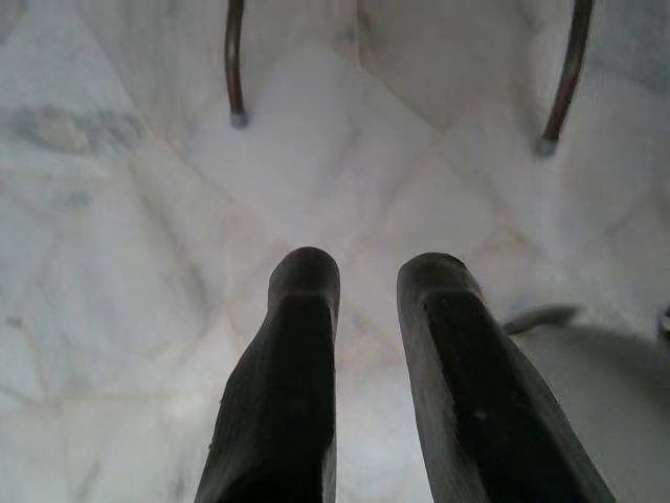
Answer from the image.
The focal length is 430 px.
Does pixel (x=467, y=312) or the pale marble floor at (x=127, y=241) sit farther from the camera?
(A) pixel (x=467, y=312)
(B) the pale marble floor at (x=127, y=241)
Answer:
B
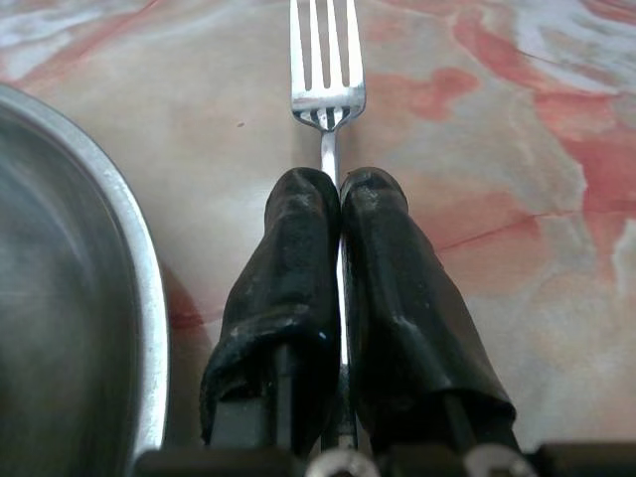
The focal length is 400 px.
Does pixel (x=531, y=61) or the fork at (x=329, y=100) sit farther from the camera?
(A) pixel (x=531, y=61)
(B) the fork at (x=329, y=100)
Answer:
A
